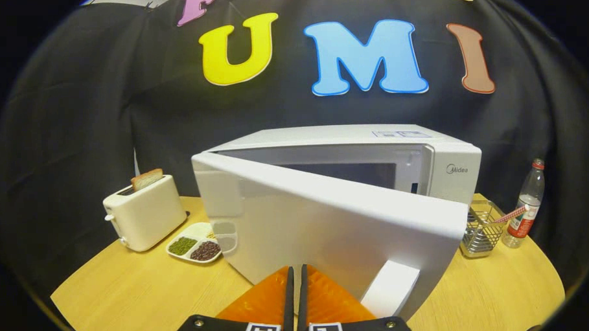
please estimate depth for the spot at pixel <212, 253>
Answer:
The spot at pixel <212, 253> sits about 38.7 centimetres away.
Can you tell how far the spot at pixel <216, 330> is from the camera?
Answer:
Roughly 5.4 centimetres from the viewpoint.
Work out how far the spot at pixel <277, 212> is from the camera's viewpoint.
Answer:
Roughly 16.3 centimetres from the viewpoint.
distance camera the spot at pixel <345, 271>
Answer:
Estimated at 12.9 centimetres.
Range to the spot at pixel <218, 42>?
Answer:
It's roughly 63.4 centimetres from the lens.
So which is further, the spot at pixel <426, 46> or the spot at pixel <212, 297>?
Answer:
I'd go with the spot at pixel <426, 46>.
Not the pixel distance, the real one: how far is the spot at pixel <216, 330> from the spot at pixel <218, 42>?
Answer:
My estimate is 88.4 centimetres.
